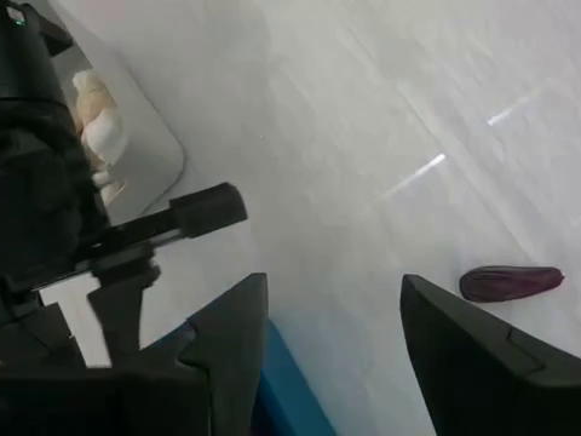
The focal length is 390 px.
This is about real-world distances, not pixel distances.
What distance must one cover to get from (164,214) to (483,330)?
152 mm

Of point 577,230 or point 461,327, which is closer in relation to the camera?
point 461,327

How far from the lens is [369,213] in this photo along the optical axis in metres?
0.296

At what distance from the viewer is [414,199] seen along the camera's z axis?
28.6 centimetres

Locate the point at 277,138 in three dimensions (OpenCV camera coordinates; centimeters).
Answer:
(-1.0, -6.6, 33.0)

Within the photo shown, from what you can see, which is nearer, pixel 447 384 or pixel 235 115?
pixel 447 384

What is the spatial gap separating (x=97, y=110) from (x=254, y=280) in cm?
31.3

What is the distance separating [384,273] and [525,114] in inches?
5.82

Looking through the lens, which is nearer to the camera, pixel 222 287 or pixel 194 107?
pixel 222 287

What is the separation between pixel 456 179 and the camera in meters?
0.277

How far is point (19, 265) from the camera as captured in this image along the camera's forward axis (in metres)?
0.131

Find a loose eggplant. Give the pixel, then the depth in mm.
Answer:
(511, 284), 247 mm

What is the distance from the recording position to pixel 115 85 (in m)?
0.301

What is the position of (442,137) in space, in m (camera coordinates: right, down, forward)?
(0.111, -0.059, 0.284)

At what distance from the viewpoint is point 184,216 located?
18.3 centimetres

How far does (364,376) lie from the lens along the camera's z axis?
0.284 meters

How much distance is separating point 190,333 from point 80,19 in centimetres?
47.7

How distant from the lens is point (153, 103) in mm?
380
